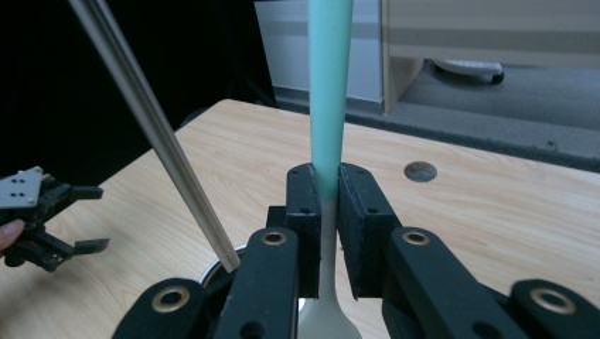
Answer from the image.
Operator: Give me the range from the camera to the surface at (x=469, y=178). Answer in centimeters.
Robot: about 45.5 centimeters
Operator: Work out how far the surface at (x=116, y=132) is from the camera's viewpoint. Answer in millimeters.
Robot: about 1282 millimeters
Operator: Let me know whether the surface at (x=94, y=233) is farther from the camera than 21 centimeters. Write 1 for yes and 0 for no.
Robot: 1
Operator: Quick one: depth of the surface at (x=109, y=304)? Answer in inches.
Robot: about 16.0 inches
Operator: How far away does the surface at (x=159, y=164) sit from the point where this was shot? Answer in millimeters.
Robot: about 637 millimeters
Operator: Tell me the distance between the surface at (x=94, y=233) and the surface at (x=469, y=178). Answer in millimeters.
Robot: about 609 millimeters
